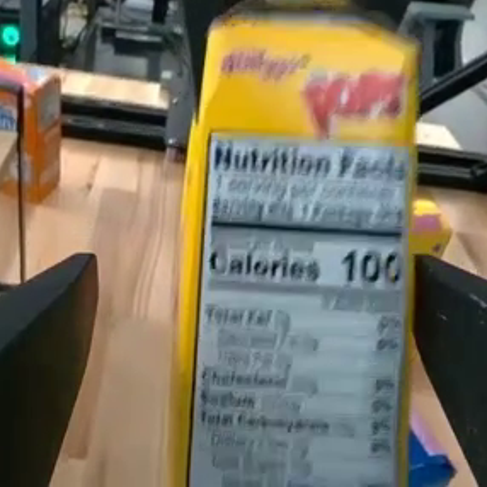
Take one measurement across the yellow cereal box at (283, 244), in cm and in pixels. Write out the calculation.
Actual span ≈ 3.8 cm
Edge pixels: (184, 241), (409, 248)
Span in the image = √((409 - 184)² + (248 - 241)²) = 225 px
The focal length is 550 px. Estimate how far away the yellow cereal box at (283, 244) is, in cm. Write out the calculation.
Distance from the camera = focal length × actual span / span in the image = 550 × 3.8 / 225 = 9.3 cm
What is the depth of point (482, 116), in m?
2.819
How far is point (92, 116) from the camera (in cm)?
68.1
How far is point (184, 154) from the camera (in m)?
0.641
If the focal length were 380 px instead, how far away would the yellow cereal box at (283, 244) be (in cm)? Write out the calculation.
Distance from the camera = focal length × actual span / span in the image = 380 × 3.8 / 225 = 6.4 cm
